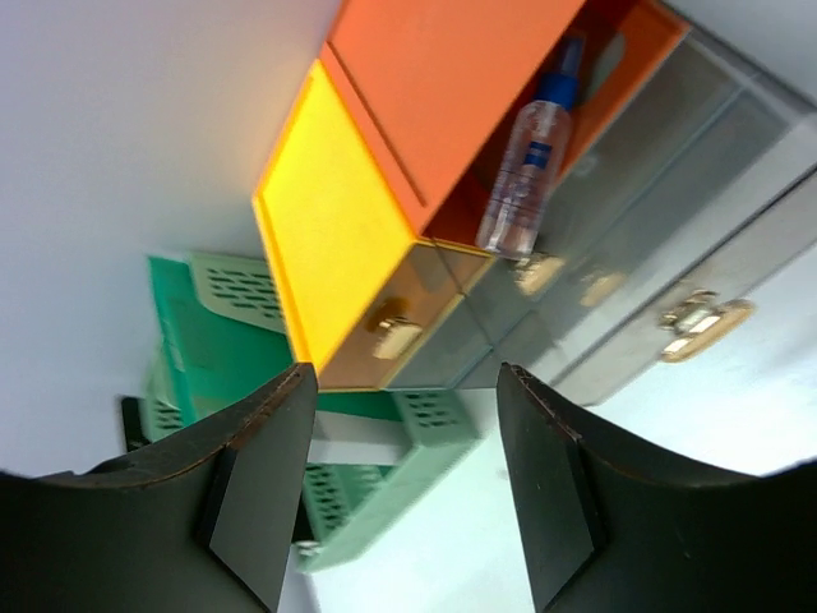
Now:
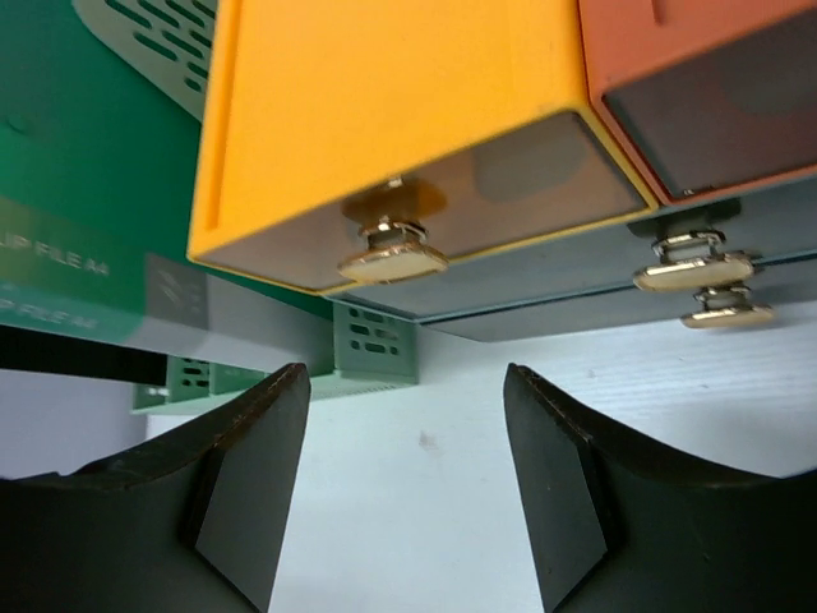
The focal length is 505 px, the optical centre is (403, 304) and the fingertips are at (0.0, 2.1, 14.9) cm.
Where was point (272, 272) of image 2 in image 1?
[347, 380]
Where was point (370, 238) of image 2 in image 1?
[383, 333]
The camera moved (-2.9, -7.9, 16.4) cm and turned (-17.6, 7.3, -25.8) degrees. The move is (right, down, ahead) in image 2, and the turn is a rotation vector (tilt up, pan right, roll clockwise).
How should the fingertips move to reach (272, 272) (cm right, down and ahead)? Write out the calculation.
Same point in image 1: (347, 380)
Lens distortion: small
Without the rotation = (347, 380) rotated by (17.6, -7.3, 25.8) degrees = (288, 181)
Shift in y = 181 − 272 = -91 px
Pixels from centre = 181 − 304 = -123 px
Depth = (focal length × move down − pixels from centre × move ahead) / shift = (505 × (-7.9) − (-123) × 16.4) / (-91) = (-3989.5 − (-2017.2)) / (-91) = -1972.3 / (-91) = 21.7 cm
Right of the camera = (x − centre x) × depth / focal length = (272 − 403) × 21.7 / 505 = -5.6 cm
Down from the camera = (y − centre y) × depth / focal length = (272 − 304) × 21.7 / 505 = -1.4 cm
From the fingertips = (right, down, depth) − fingertips = (-5.6, -1.4, 21.7) − (0.0, 2.1, 14.9) = (-5.6, -3.5, 6.8) cm
Between the fingers? no
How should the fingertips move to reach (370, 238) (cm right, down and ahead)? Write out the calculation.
Same point in image 1: (383, 333)
Lens distortion: small
Without the rotation = (383, 333) rotated by (17.6, -7.3, 25.8) degrees = (342, 152)
Shift in y = 152 − 238 = -86 px
Pixels from centre = 152 − 304 = -152 px
Depth = (focal length × move down − pixels from centre × move ahead) / shift = (505 × (-7.9) − (-152) × 16.4) / (-86) = (-3989.5 − (-2492.8)) / (-86) = -1496.7 / (-86) = 17.4 cm
Right of the camera = (x − centre x) × depth / focal length = (370 − 403) × 17.4 / 505 = -1.1 cm
Down from the camera = (y − centre y) × depth / focal length = (238 − 304) × 17.4 / 505 = -2.3 cm
From the fingertips = (right, down, depth) − fingertips = (-1.1, -2.3, 17.4) − (0.0, 2.1, 14.9) = (-1.1, -4.4, 2.5) cm
Between the fingers? no
